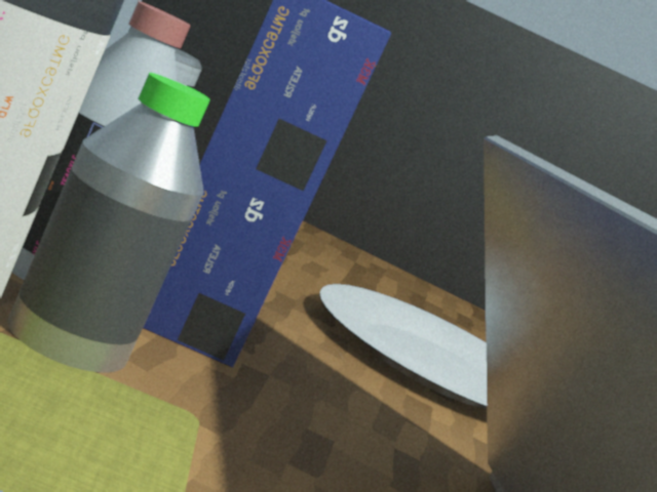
Work out whether the bottle at (114, 233) or the plate at (414, 341) is the more distant one.
The plate
How far into the scene is the box at (264, 171), counting from the camera? Write numbers in words.
Fifty-three centimetres
Depth reading at the spot at (518, 263)? Write numbers in words.
Forty-eight centimetres
Can you tell if the spot at (142, 239) is closer to the camera than the spot at (255, 206)?
Yep
Which is nearer to the camera, would you say: the spot at (420, 55) or the spot at (50, 23)?
The spot at (50, 23)
From the viewpoint of this shot, is the spot at (464, 130) under 40 centimetres away?
Nope
